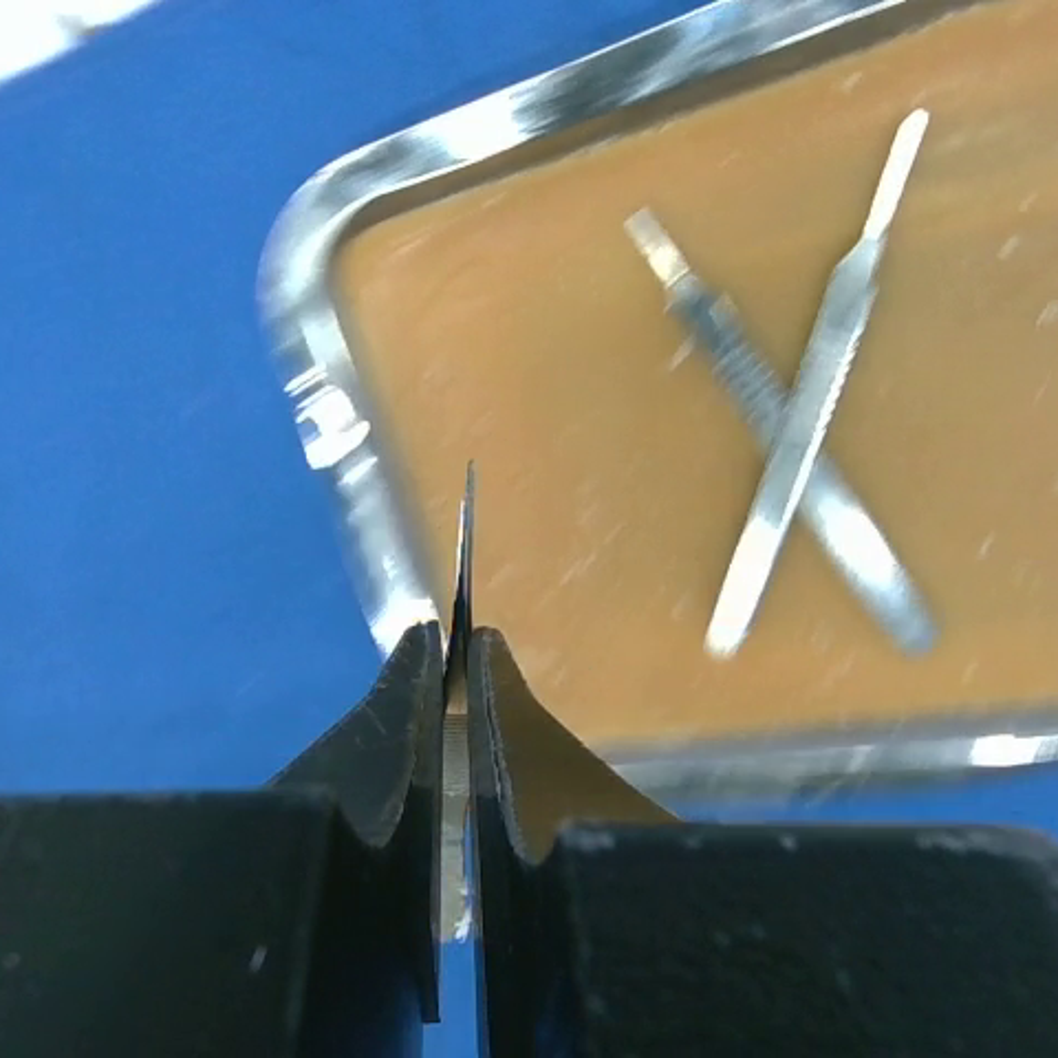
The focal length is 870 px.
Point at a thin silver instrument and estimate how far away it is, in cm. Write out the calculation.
Location: (840, 320)
Opposite edges: (723, 656), (914, 111)
Size in pixels = sqrt((914 - 723)^2 + (656 - 111)^2) = 577 px
Physical size: about 13.1 cm
Depth = focal length * physical size / size in pixels = 870 * 13.1 / 577 = 19.8 cm
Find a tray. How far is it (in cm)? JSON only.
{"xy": [735, 45], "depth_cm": 17.1}
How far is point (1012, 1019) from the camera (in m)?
0.03
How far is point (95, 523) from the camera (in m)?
0.28
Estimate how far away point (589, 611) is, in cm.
23.7
